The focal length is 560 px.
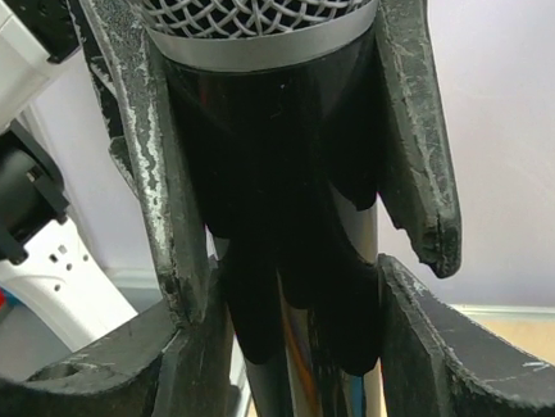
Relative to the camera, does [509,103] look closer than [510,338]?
Yes

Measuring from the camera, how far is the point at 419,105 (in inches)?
3.87

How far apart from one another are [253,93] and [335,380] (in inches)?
2.63

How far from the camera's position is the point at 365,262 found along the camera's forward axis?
11.0 cm

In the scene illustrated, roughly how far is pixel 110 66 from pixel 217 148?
0.070 ft

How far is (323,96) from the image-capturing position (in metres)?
0.090

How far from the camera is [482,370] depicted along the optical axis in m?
0.072

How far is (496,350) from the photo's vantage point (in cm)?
8.0

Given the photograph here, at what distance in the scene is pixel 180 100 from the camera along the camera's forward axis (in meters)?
0.092

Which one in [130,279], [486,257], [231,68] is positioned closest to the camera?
[231,68]

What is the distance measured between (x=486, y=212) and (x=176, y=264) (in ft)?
2.119

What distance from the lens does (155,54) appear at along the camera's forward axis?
0.090 m

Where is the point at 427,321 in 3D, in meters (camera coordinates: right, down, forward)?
(0.026, 0.019, 0.094)

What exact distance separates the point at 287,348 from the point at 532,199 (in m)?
0.621

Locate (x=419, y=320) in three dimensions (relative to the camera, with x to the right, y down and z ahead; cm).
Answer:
(2.5, 1.9, 9.6)

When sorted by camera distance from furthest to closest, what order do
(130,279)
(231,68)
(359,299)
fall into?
(130,279)
(359,299)
(231,68)

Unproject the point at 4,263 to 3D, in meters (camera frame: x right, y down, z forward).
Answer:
(-0.200, 0.040, 0.420)

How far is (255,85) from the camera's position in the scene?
8.6 cm

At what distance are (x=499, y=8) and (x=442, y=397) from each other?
1.772 ft

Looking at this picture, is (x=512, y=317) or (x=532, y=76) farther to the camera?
(x=512, y=317)

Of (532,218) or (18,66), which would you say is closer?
(18,66)

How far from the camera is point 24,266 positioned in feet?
1.399
